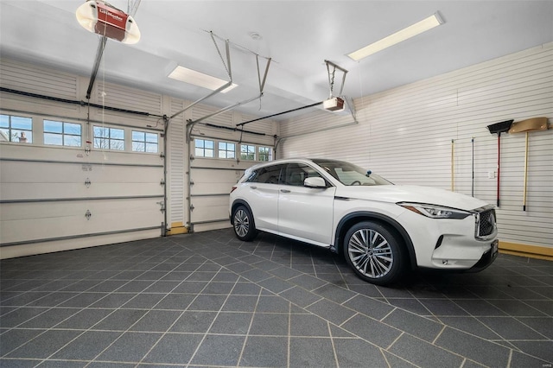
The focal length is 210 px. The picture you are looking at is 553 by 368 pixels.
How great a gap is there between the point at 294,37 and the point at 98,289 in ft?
14.6

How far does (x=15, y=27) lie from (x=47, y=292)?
3.77 m

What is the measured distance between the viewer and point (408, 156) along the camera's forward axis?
16.8 ft

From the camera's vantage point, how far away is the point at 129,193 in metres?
5.02

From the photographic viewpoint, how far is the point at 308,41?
11.7 ft

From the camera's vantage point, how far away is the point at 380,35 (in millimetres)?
3418

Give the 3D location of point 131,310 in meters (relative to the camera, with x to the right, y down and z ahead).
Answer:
(-1.43, 1.25, 2.12)

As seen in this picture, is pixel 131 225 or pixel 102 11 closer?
pixel 102 11

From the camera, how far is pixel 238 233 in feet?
15.8

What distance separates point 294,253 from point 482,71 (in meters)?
5.09

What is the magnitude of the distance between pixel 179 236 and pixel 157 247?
100 centimetres

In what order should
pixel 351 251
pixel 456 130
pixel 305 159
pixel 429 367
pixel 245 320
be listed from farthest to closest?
pixel 456 130 → pixel 305 159 → pixel 351 251 → pixel 245 320 → pixel 429 367

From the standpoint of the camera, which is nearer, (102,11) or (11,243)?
(102,11)

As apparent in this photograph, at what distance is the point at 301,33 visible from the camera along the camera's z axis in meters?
3.37

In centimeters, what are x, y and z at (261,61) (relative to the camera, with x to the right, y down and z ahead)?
(-29, -236, 414)

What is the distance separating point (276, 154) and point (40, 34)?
245 inches

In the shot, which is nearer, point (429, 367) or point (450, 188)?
point (429, 367)

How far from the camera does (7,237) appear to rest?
12.4 feet

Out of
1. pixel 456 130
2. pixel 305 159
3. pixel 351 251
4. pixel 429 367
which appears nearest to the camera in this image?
pixel 429 367

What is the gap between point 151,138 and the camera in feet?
17.8

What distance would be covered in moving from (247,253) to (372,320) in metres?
2.42

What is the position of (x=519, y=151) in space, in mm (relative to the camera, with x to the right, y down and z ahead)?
(4342, -578, 3822)

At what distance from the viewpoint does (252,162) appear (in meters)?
7.36
